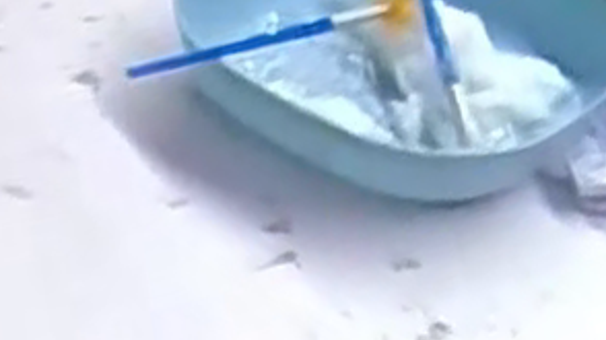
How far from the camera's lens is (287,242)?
46.5 centimetres

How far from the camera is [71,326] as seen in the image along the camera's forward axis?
423 mm

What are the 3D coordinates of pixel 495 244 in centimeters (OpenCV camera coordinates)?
(6.0, 2.3, 47.8)

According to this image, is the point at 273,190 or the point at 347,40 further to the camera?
the point at 347,40

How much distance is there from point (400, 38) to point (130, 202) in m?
0.117

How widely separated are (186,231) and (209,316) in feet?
0.123

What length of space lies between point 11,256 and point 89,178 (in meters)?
0.047

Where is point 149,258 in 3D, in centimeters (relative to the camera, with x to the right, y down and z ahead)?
(-4.5, 2.6, 45.0)

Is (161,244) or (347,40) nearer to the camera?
(161,244)

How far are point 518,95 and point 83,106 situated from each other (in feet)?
0.486

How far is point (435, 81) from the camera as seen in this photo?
0.519m

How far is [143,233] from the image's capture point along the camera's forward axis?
0.461m

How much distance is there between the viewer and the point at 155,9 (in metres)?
0.556

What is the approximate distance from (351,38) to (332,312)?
12.8 cm

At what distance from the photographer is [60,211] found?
46.8 centimetres

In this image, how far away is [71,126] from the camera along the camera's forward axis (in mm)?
501

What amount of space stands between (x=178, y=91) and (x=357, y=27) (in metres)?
0.068

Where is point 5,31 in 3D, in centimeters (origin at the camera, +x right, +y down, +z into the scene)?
(-10.6, -4.9, 54.3)

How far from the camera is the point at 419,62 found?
1.711ft

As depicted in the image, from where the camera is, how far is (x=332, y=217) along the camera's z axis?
18.72 inches
